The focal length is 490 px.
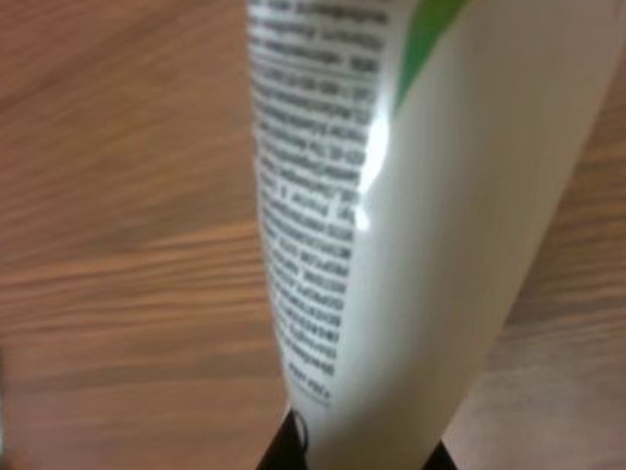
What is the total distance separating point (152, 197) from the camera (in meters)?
0.277

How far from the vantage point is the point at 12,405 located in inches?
13.90

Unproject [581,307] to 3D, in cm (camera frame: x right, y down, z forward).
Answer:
(13.1, 3.5, 22.7)

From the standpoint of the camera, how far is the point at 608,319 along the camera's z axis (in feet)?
0.737

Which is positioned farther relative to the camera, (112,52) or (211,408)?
(211,408)

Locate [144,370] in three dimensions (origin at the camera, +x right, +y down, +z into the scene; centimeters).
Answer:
(-10.1, 8.3, 31.2)

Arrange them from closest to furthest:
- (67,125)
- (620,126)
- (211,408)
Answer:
1. (620,126)
2. (67,125)
3. (211,408)

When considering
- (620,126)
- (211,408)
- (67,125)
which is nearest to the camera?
(620,126)

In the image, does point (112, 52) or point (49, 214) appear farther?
point (49, 214)

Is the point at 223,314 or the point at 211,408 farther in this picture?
the point at 211,408

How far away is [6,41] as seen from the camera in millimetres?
277

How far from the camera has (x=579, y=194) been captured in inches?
8.42

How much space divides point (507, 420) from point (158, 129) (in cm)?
24.1

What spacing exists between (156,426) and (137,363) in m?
0.045

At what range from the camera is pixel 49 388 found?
1.113 feet

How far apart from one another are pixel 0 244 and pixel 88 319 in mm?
69

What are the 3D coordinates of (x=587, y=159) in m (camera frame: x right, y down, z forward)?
(0.124, -0.034, 0.209)

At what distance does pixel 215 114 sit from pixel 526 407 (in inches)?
8.71

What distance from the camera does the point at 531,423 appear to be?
0.251 m

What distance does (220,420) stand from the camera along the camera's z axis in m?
0.307

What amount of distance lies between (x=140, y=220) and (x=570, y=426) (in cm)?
25.7

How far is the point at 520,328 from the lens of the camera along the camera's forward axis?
9.39 inches

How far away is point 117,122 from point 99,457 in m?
0.224
